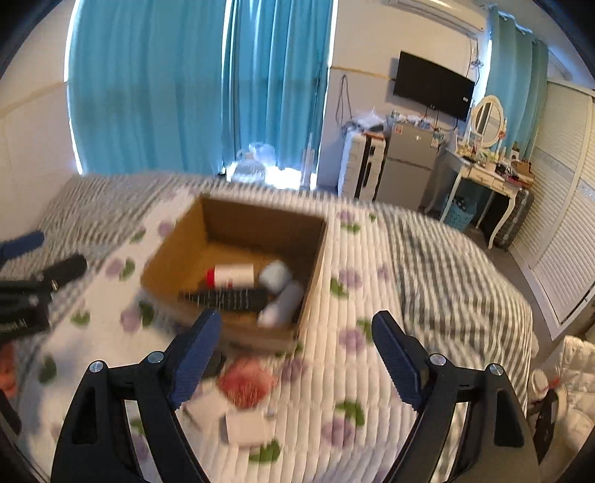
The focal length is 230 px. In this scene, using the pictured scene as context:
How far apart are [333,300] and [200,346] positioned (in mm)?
299

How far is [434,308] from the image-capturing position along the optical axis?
1.070 feet

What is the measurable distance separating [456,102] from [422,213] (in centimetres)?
112.2

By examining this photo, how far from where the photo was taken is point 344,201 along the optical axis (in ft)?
1.79

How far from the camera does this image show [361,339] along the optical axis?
30.9cm

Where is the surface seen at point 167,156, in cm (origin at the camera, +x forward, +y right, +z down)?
(123.6, -85.3, -60.8)

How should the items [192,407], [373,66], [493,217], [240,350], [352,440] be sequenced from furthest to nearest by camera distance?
[493,217], [373,66], [240,350], [192,407], [352,440]

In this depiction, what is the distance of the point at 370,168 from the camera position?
1.57 meters

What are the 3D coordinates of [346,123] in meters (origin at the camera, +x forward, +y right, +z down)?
(1.741, 0.417, -1.090)

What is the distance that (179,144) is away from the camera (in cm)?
131.7

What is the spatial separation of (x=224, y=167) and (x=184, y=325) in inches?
84.11

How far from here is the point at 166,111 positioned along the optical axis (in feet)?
3.50

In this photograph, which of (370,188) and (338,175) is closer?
(370,188)

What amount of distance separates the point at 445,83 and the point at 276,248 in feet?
6.63

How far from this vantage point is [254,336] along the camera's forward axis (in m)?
0.25

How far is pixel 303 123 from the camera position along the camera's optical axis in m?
1.88

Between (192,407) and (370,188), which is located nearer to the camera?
(192,407)

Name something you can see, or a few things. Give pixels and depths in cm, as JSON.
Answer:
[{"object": "white plug-like block", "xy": [245, 427], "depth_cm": 21.6}, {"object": "striped blanket", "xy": [453, 274], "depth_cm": 37.1}, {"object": "black hairbrush", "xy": [227, 299], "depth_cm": 32.9}, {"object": "white cylinder", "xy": [282, 304], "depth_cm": 32.4}, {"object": "red cap", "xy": [211, 278], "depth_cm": 33.7}, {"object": "open cardboard box", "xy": [316, 267], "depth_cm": 28.1}]
